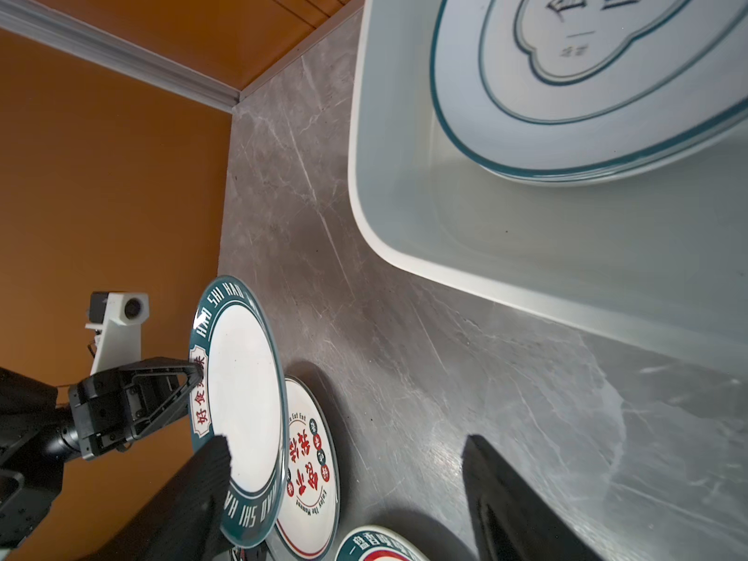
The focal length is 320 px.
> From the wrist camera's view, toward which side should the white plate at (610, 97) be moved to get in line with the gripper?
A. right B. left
B.
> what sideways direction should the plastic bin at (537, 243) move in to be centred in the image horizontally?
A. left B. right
A.
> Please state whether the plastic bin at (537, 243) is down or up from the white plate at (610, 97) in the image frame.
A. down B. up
A.
